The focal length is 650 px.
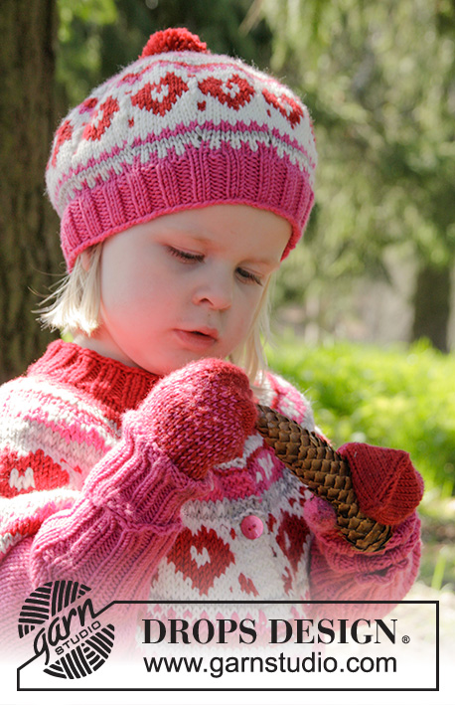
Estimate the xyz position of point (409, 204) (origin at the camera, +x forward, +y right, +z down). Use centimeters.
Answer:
(679, 191, -155)

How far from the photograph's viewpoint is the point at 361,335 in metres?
29.8

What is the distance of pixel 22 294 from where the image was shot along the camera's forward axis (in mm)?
2336

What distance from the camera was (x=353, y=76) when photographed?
807cm

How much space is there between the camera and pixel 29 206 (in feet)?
7.67

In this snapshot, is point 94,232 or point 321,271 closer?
point 94,232

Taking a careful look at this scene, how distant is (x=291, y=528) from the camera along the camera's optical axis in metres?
1.56

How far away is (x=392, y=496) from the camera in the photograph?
134 cm

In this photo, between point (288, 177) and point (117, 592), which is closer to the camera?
point (117, 592)

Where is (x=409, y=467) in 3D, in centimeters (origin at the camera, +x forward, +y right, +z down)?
(138, 39, 25)

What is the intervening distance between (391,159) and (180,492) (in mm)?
5942

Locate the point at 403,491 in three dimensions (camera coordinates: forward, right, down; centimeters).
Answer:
(137, 37, 29)

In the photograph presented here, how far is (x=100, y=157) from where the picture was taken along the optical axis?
1.43m

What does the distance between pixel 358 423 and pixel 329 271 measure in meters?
5.26

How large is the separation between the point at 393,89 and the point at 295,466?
916cm

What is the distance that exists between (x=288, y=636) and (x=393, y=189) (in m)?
5.98

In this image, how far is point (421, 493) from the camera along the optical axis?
55.1 inches

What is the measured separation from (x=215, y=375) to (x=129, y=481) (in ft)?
0.80

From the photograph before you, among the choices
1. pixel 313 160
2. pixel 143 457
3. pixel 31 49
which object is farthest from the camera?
pixel 31 49

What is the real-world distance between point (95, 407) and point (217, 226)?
46 centimetres

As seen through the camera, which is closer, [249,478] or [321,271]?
[249,478]

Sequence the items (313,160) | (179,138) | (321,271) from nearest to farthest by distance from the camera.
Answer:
(179,138), (313,160), (321,271)

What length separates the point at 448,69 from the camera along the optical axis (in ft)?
17.8
